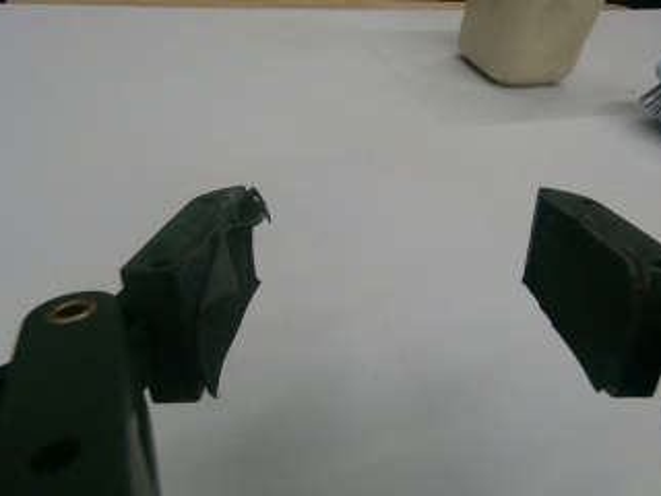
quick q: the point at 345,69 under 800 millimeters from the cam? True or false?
True
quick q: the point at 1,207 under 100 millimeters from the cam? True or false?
False
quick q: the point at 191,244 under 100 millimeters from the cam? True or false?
True
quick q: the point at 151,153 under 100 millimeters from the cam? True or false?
False
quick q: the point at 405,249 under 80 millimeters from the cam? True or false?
False
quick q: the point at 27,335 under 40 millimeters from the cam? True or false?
False
